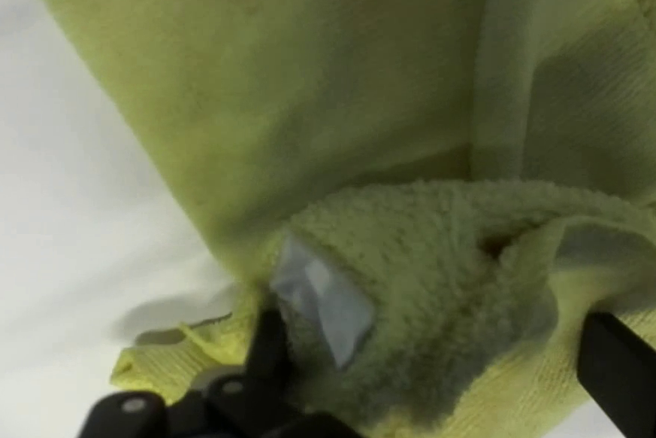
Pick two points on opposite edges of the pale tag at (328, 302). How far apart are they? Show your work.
Actual size ≈ 3.1 cm
Edge pixels: (284, 248), (359, 341)
Apparent size = sqrt((359 - 284)^2 + (341 - 248)^2) = 119 px
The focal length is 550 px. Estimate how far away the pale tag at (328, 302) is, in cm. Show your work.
Depth = focal length * actual size / apparent size = 550 * 3.1 / 119 = 14.3 cm
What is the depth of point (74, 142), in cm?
15.8
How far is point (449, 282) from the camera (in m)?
0.131
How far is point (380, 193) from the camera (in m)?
0.138
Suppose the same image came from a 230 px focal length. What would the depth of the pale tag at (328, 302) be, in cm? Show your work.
Depth = focal length * actual size / apparent size = 230 * 3.1 / 119 = 6.0 cm
